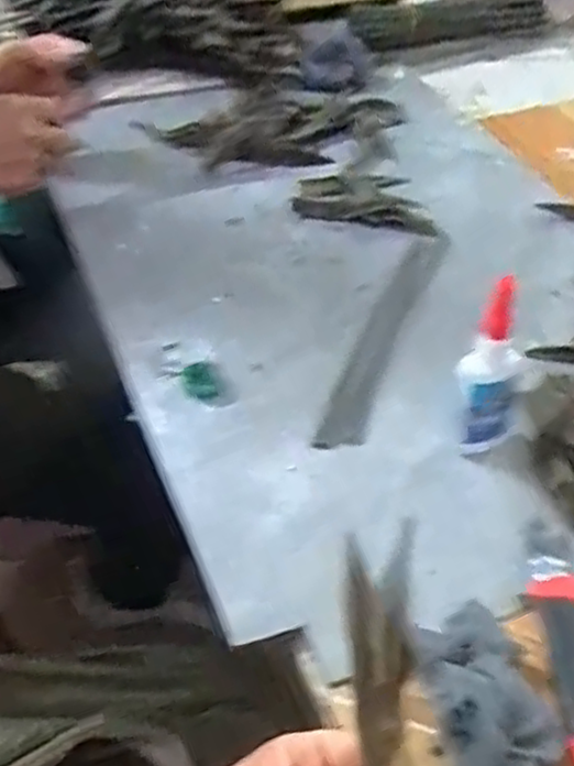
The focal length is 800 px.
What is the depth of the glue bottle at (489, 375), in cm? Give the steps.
Edge pixels: (497, 281), (497, 445)
Real size ≈ 10.7 cm
Size in the image = 445 − 281 = 164 px
Depth = focal length × real size ÷ size in the image = 800 × 10.7 ÷ 164 = 52.2 cm
